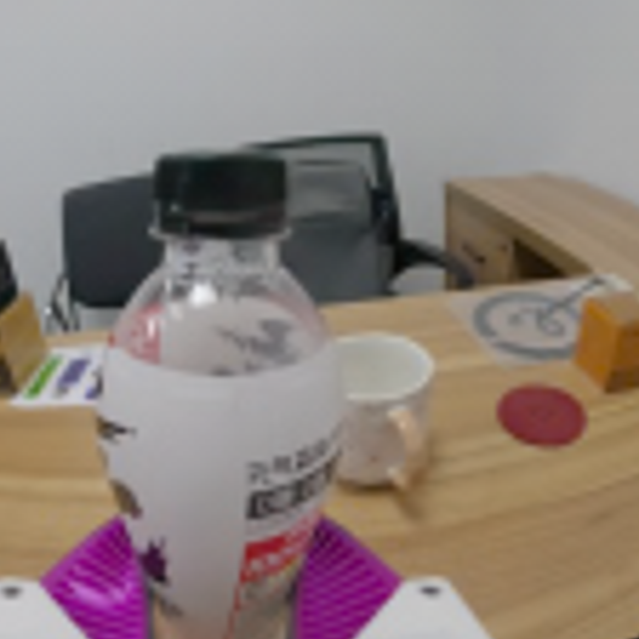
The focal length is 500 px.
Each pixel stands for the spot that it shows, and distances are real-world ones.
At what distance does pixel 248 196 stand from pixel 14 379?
52.2cm

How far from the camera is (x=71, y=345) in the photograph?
599 mm

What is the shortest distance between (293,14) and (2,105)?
1.058 m

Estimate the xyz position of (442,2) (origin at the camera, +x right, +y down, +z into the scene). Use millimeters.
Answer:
(485, -1088, 1452)

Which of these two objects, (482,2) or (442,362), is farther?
(482,2)

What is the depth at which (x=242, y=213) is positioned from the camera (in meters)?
0.086

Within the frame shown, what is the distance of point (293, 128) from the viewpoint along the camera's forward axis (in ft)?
5.181

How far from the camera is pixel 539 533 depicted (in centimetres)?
30.2

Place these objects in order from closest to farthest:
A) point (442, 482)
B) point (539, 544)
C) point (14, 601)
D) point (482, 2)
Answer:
1. point (14, 601)
2. point (539, 544)
3. point (442, 482)
4. point (482, 2)

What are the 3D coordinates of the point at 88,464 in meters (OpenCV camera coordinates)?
(-0.197, 0.129, 0.389)

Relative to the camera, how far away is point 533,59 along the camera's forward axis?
141.8cm

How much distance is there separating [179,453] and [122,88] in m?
1.680

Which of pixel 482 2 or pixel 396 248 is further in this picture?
pixel 482 2

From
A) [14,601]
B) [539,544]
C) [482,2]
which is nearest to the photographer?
[14,601]

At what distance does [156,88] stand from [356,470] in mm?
1511

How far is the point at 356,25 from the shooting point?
1.460 m

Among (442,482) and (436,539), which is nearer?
(436,539)

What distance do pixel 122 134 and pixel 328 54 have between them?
29.18 inches

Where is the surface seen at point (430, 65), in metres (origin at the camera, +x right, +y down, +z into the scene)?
(0.421, -0.865, 1.544)

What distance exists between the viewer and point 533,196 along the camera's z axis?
1.155 meters

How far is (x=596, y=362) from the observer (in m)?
0.446

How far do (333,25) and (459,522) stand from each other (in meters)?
1.581

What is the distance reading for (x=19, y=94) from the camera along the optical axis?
136.9cm
